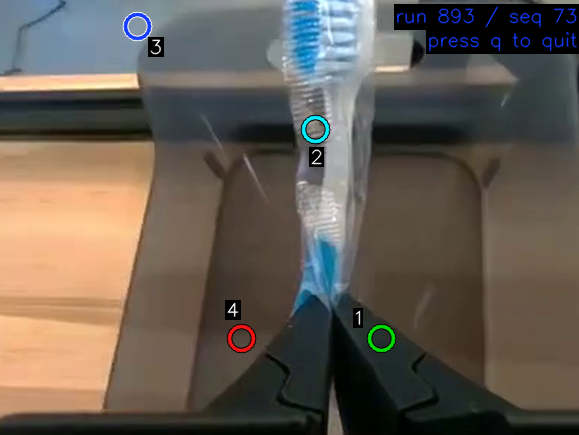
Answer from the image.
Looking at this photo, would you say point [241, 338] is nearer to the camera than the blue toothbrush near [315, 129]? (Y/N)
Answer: N
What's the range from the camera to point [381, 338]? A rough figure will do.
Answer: 8 cm
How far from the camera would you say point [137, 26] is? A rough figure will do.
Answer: 150 cm
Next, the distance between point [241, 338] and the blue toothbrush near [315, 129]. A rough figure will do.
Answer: 13 cm
